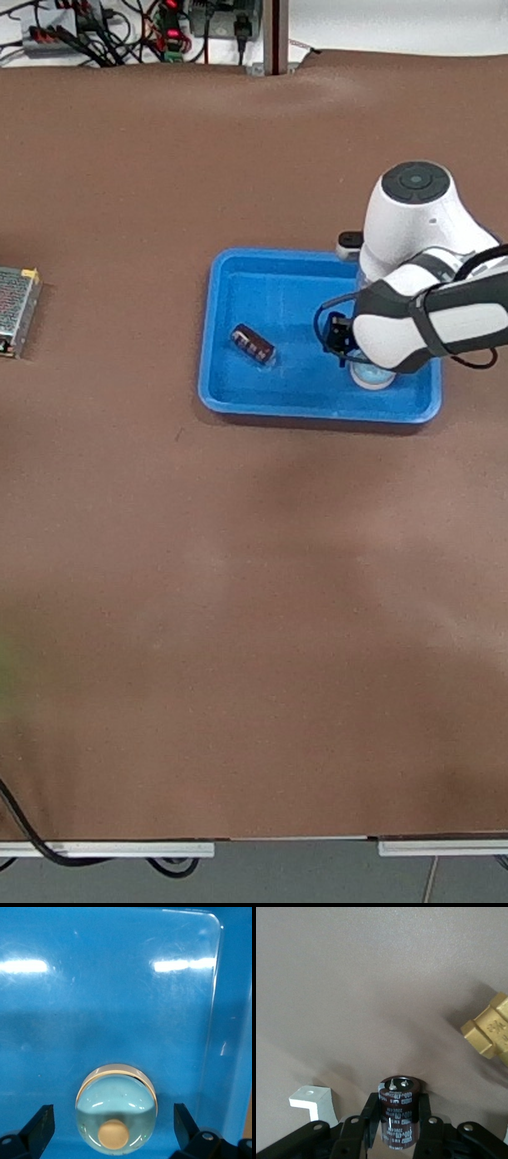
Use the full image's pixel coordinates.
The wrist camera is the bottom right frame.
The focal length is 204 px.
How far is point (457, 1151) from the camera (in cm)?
10.6
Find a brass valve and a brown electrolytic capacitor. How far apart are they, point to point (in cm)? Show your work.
Brass valve: pixel (501, 1033), depth ~ 11.6 cm
Brown electrolytic capacitor: pixel (400, 1099), depth ~ 14.0 cm
Offset across the image ~ 7.5 cm
Depth offset = 14.0 - 11.6 = 2.4 cm
Straight-line distance = sqrt(offset across the image**2 + depth offset**2) = sqrt(7.5**2 + 2.4**2) = 7.9 cm
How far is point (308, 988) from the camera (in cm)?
16.2
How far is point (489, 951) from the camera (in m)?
0.126
